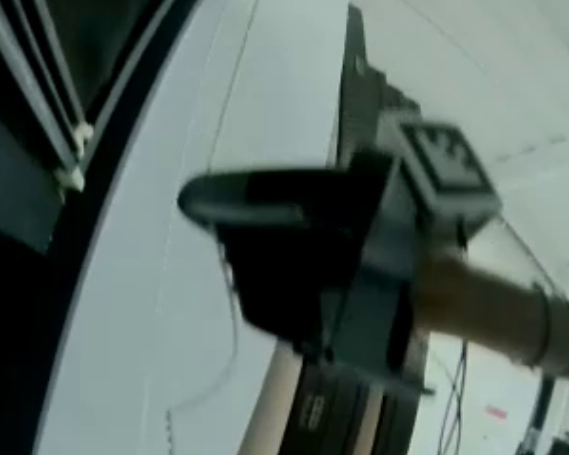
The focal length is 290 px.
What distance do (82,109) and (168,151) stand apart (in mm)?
116

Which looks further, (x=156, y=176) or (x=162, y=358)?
(x=156, y=176)

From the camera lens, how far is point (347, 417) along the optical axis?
0.493 m

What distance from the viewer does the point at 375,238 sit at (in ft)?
0.487

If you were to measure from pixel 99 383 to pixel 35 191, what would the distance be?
0.215 meters

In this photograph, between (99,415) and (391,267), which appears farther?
(99,415)

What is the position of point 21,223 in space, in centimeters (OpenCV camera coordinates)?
(-20.4, -1.9, 17.3)

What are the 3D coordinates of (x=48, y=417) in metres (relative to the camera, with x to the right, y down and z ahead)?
(-0.246, 0.197, 0.189)

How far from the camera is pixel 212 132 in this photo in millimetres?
378

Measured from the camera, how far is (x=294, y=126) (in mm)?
442

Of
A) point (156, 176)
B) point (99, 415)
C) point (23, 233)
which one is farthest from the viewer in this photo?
point (156, 176)

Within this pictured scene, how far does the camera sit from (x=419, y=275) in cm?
16.1

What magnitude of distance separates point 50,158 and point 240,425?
362 mm

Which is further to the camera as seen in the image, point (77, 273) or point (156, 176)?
point (156, 176)

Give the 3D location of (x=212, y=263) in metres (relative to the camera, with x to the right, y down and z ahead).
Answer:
(-0.083, 0.040, 0.334)

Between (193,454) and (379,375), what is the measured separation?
0.273 m

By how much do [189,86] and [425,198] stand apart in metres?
0.341

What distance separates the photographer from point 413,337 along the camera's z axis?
0.527ft

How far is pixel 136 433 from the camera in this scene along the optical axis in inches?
9.34

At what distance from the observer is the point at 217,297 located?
1.072ft

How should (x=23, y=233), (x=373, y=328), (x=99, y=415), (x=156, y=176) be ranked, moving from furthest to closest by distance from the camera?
1. (x=156, y=176)
2. (x=99, y=415)
3. (x=23, y=233)
4. (x=373, y=328)

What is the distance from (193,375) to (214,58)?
0.438m

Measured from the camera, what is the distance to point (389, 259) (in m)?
0.150
